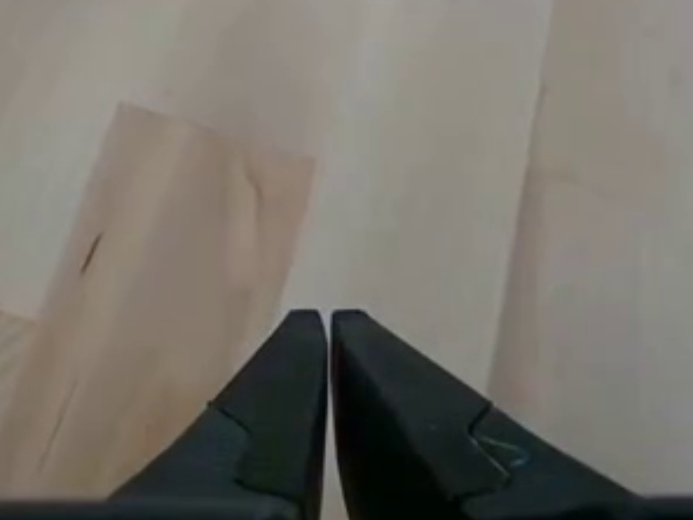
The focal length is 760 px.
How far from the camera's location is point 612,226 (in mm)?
170

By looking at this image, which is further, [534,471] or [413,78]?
[413,78]

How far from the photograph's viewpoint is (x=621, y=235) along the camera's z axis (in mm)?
170

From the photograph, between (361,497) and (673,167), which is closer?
(361,497)

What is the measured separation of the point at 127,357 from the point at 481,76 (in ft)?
0.323

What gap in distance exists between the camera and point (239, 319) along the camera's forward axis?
148mm

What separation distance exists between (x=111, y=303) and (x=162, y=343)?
0.042 feet

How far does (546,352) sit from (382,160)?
0.051m

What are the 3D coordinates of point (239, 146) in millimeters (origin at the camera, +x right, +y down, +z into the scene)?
(-23, -24, 157)

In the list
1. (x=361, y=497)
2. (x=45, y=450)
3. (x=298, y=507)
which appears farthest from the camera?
(x=45, y=450)

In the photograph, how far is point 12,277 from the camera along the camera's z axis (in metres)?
0.141

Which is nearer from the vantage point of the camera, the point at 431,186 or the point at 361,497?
the point at 361,497

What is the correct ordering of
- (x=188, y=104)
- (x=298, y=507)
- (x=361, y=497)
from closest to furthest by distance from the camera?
(x=298, y=507), (x=361, y=497), (x=188, y=104)

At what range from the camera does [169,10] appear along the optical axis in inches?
6.36

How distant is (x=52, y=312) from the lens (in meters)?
0.141

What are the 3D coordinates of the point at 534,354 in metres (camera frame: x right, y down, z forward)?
(0.037, 0.019, 0.159)

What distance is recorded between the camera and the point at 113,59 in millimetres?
156

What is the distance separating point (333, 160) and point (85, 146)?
0.170 feet

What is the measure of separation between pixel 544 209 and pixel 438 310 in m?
0.033

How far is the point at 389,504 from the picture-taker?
76mm

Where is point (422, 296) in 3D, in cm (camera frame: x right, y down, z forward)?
(1.5, 0.7, 15.7)

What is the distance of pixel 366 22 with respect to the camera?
0.171 metres

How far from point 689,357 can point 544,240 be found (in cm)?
3.7
